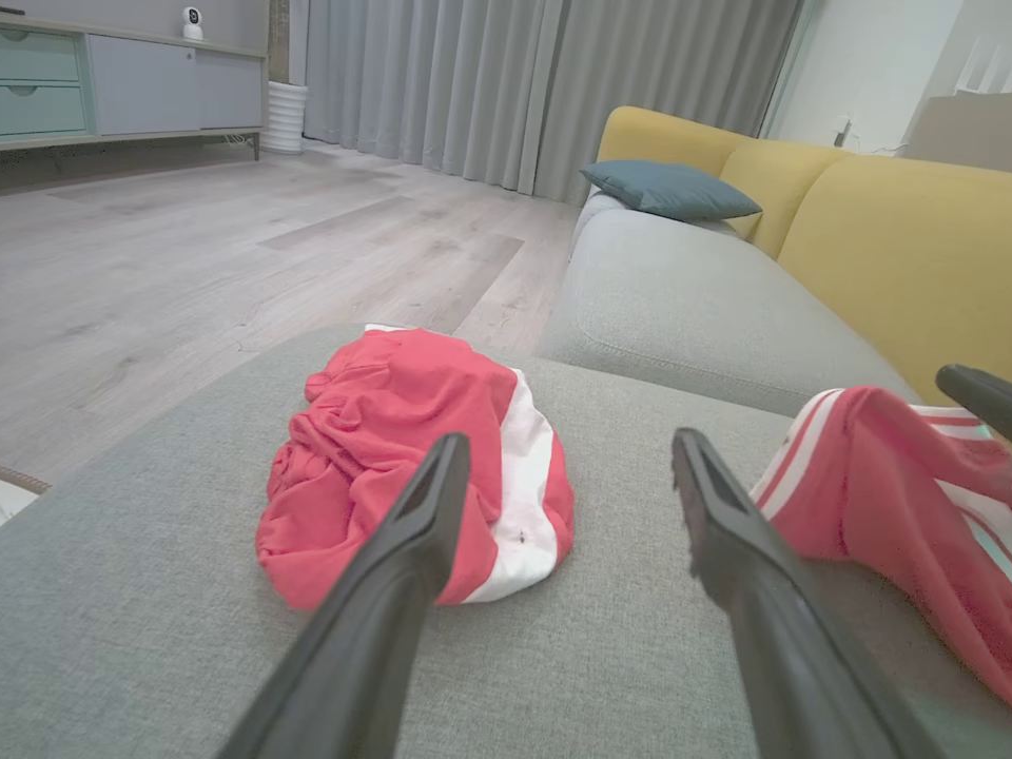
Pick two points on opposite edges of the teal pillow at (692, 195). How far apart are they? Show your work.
Actual size ≈ 63.8 cm
Endpoints: (582, 168), (758, 212)
Size in the image = √((758 - 582)² + (212 - 168)²) = 181 px
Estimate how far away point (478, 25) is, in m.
3.19
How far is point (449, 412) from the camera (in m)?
0.29
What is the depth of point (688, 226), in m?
1.54
